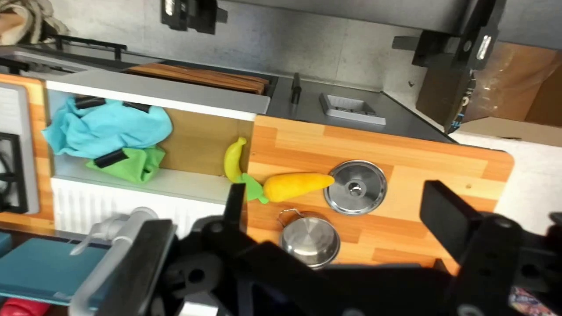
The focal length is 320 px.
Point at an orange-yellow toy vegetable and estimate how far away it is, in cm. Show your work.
Pixel: (294, 185)
Edges: (263, 191), (331, 176)
Size in the image = √((331 − 263)² + (191 − 176)²) = 70 px
Physical size ≈ 10.6 cm
Depth = focal length × physical size / size in the image = 320 × 10.6 / 70 = 48.5 cm
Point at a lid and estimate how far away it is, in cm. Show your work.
Pixel: (355, 188)
Edges: (346, 214), (366, 161)
Size in the image = √((366 − 346)² + (214 − 161)²) = 57 px
Physical size ≈ 9.4 cm
Depth = focal length × physical size / size in the image = 320 × 9.4 / 57 = 52.8 cm
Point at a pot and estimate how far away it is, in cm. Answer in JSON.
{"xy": [309, 238], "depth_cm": 53.5}
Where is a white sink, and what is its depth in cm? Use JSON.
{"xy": [153, 100], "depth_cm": 53.6}
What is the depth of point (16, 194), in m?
0.563
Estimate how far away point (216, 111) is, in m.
0.513
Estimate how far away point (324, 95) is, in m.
0.711
